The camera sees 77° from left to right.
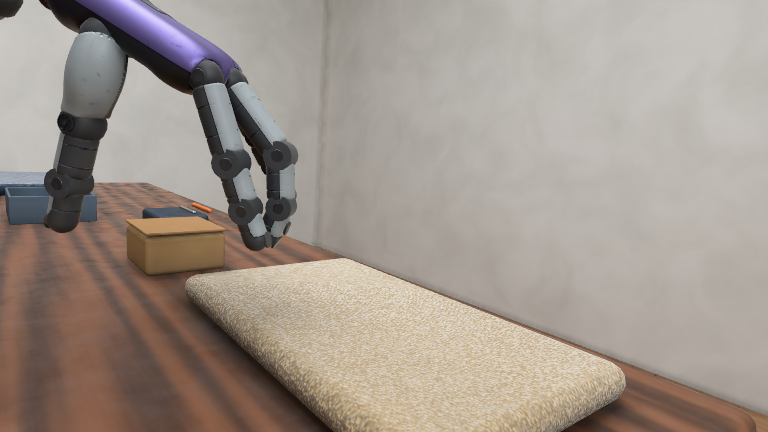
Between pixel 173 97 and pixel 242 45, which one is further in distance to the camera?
pixel 242 45

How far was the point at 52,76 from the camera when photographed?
3251 millimetres

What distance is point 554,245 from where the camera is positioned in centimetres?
279.6

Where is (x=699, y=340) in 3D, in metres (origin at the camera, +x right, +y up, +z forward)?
(1.472, -0.581, 2.243)

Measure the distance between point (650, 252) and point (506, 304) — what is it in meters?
0.95

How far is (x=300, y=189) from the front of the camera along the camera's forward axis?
459.9cm

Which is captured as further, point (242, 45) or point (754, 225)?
point (242, 45)

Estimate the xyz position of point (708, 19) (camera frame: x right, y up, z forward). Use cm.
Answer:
(145.9, 88.3, 216.2)

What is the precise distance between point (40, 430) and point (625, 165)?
2.63m

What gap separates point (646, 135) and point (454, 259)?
147.6 cm

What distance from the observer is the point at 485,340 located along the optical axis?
464 millimetres

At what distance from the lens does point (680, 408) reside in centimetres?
43.0

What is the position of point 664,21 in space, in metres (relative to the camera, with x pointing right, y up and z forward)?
(1.341, 0.930, 2.300)

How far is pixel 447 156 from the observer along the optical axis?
3.41 metres

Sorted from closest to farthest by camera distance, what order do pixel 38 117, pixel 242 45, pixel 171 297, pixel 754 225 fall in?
pixel 171 297
pixel 754 225
pixel 38 117
pixel 242 45

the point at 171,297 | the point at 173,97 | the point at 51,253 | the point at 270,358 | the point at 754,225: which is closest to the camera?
the point at 270,358

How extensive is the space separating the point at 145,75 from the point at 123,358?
3705 mm

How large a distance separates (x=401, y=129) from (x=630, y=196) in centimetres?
182.3

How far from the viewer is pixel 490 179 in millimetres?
3130

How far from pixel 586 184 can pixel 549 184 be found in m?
0.22

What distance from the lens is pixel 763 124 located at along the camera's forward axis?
202.6 centimetres

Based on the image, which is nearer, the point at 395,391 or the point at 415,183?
the point at 395,391

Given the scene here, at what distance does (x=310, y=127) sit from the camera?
456.6 centimetres
